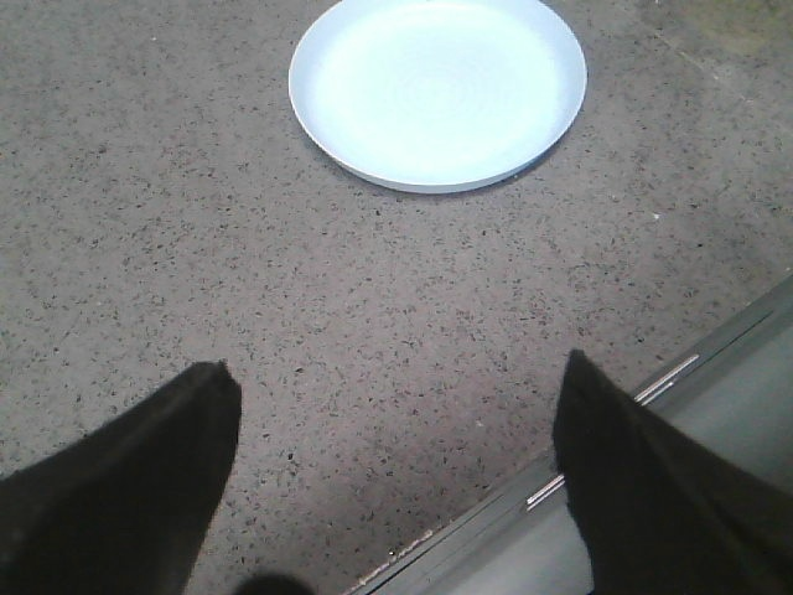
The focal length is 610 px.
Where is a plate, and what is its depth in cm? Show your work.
Pixel: (430, 96)
Endpoints: (290, 96), (582, 96)
Span in the image = 582 - 290 = 292 px
True span: about 17.8 cm
Distance = focal length * true span / span in the image = 610 * 17.8 / 292 = 37.2 cm
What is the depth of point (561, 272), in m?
0.326
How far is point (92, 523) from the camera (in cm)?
7.2
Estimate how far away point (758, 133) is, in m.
0.367
